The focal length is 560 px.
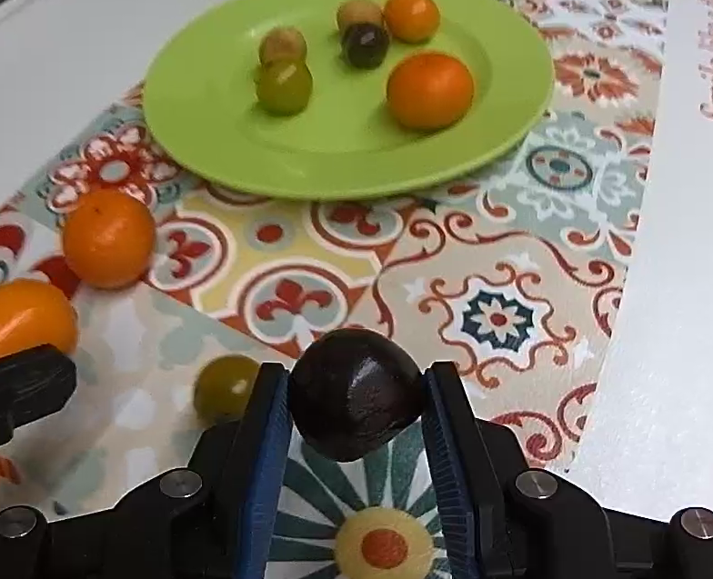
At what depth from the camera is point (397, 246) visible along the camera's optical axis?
0.737ft

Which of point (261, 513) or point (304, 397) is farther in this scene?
point (304, 397)

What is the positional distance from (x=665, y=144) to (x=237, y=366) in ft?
0.768

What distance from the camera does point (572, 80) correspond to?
0.942ft

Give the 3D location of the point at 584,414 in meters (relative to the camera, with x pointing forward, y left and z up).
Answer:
(0.178, -0.077, -0.044)

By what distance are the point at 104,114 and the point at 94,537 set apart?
287 mm

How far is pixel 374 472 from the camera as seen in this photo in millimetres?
172

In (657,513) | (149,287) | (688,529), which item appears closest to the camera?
(688,529)

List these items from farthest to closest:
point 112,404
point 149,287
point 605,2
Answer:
1. point 605,2
2. point 149,287
3. point 112,404

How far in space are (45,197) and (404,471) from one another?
222 mm

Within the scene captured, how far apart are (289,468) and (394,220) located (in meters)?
0.111

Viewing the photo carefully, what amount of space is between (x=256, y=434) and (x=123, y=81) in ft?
0.991

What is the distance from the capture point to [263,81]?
0.258m

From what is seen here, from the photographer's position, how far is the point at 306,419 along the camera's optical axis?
0.113m

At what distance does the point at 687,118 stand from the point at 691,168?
45 mm

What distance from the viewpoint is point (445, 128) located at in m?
0.248

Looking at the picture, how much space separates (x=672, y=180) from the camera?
0.238 meters

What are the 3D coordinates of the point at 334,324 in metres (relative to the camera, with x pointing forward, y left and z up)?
(0.204, 0.008, -0.013)

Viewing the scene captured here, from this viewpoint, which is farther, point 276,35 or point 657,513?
point 276,35

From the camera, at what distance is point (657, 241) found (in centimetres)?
21.8

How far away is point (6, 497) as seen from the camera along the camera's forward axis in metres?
0.166

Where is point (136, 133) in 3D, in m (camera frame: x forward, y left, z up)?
(0.282, 0.121, 0.083)

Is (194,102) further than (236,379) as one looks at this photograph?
Yes
